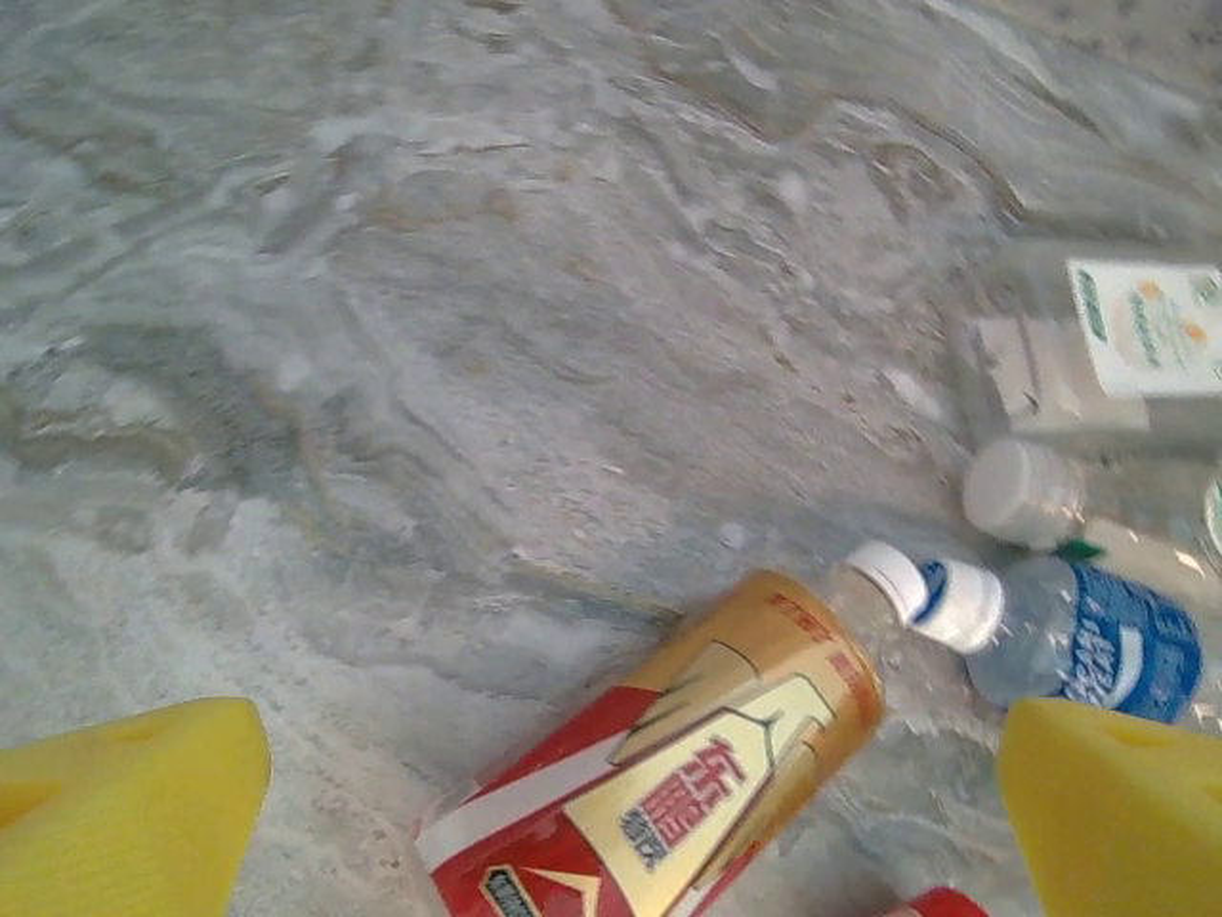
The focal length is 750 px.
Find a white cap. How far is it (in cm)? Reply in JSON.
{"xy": [888, 577], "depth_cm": 25.6}
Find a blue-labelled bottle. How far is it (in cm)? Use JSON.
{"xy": [1089, 640], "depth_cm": 25.6}
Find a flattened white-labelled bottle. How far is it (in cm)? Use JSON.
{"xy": [1127, 335], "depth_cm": 31.1}
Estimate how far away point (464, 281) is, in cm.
30.1
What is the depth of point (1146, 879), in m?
0.07
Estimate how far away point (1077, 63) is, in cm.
43.6
